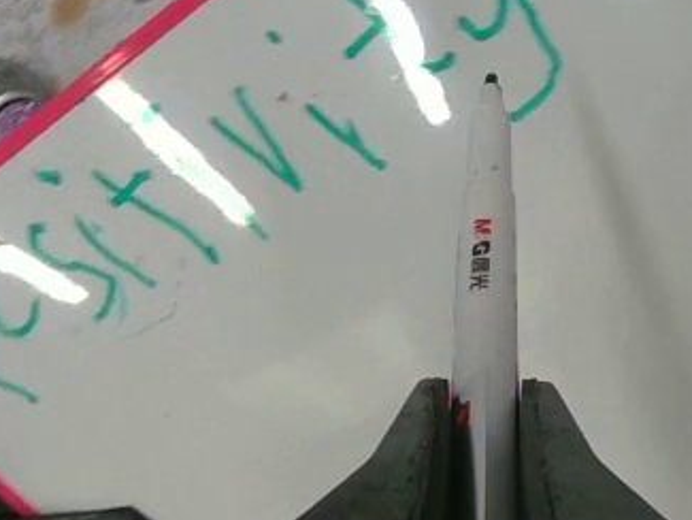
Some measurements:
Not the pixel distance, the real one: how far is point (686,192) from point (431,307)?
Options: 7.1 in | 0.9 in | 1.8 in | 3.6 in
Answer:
3.6 in
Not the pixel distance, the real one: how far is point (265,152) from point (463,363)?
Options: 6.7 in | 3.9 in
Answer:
6.7 in
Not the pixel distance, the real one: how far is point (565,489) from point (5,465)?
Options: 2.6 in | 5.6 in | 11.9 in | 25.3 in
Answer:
11.9 in
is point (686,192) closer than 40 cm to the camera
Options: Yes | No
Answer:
Yes
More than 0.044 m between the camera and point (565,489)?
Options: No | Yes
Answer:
Yes
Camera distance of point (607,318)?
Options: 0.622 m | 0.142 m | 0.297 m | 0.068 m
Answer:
0.297 m
